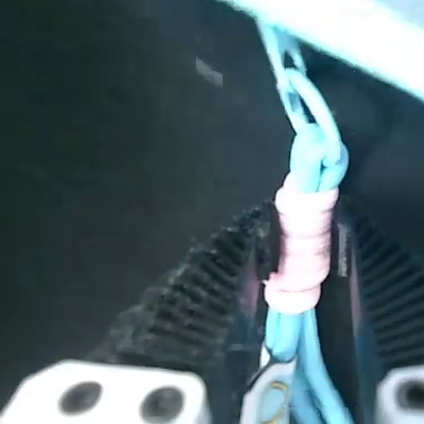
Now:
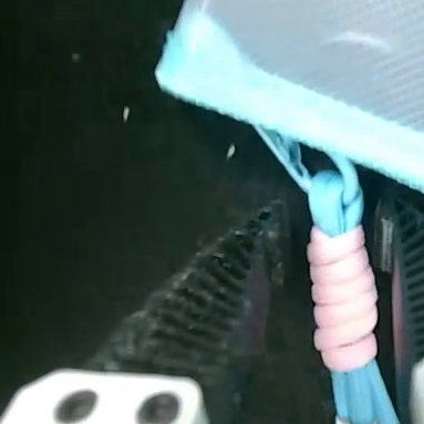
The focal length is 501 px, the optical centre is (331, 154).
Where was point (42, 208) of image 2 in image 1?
[101, 168]
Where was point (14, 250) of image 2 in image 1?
[79, 209]
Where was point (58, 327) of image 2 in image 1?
[133, 276]
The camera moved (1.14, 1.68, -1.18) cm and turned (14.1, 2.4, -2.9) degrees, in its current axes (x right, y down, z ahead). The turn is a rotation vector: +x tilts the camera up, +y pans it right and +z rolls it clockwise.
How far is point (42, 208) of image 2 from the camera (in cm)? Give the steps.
Same point in image 1: (101, 168)
Lens distortion: small
Corrected for the turn = (101, 168) rotated by (-14.1, -2.4, 2.9) degrees = (63, 283)
Parallax in y = 283 - 208 = 75 px
Pixels from centre = 283 - 154 = 129 px
Depth = (focal length * move down - pixels from centre * move ahead) / parallax = (501 * 1.68 - 129 * (-1.18)) / 75 = (841.68 - (-152.22)) / 75 = 993.9 / 75 = 13.3 cm
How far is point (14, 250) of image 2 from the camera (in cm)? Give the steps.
Same point in image 1: (79, 209)
Lens distortion: small
Corrected for the turn = (79, 209) rotated by (-14.1, -2.4, 2.9) degrees = (31, 328)
Parallax in y = 328 - 250 = 78 px
Pixels from centre = 328 - 154 = 174 px
Depth = (focal length * move down - pixels from centre * move ahead) / parallax = (501 * 1.68 - 174 * (-1.18)) / 78 = (841.68 - (-205.32)) / 78 = 1047 / 78 = 13.4 cm
